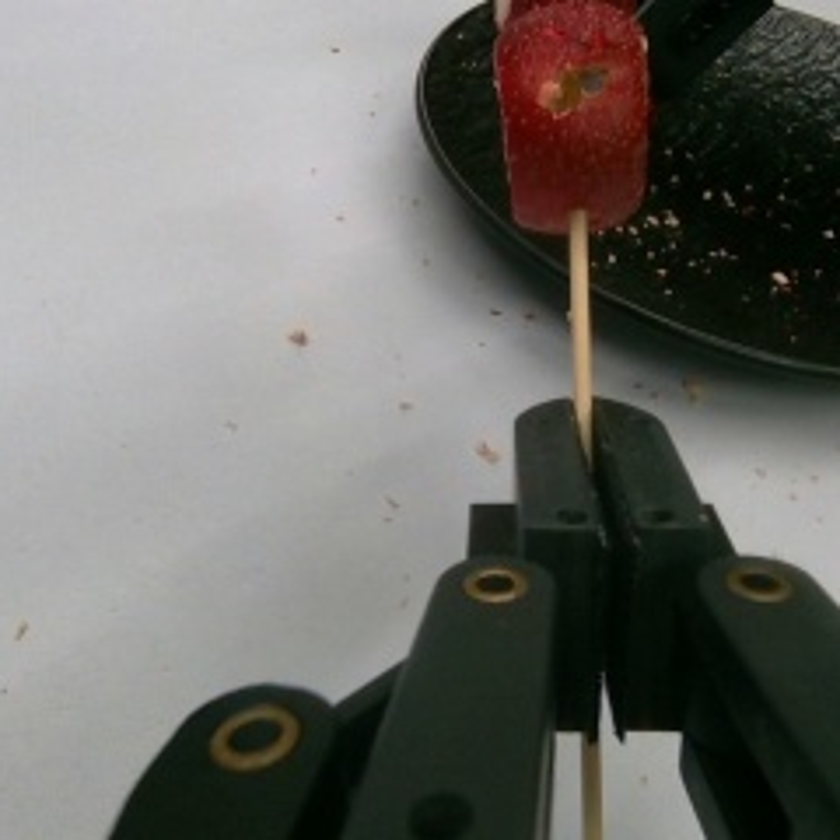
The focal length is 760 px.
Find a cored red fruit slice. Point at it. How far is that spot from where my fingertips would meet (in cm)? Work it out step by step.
Where the fingertips would meet: at (569, 471), depth ≈ 11.4 cm
Cored red fruit slice: at (568, 47), depth ≈ 8.8 cm
Forward = object depth - fingertip depth = 8.8 - 11.4 = -2.6 cm
Right of the fingertips ≈ -0.2 cm
Down from the fingertips ≈ -5.1 cm
Distance = √(forward² + right² + down²) = √((-2.6)² + (-0.2)² + (-5.1)²) = 5.7 cm
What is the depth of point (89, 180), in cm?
20.8
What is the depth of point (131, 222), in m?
0.200
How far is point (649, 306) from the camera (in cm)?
17.6
